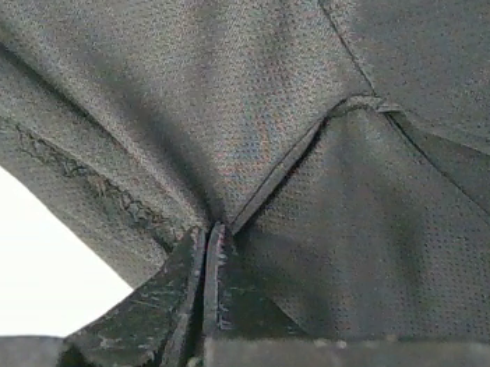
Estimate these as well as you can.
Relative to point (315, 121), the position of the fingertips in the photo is lower.
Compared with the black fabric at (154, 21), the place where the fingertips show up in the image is lower.
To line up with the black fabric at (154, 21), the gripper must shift left.
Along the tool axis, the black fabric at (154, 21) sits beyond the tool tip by 33 mm.
